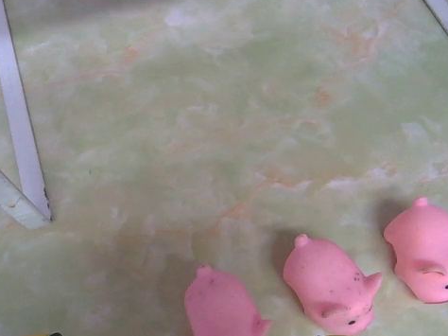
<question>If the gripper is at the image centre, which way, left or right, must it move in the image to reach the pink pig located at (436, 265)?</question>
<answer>right</answer>
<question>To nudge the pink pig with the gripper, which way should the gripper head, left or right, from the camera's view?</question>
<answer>right</answer>
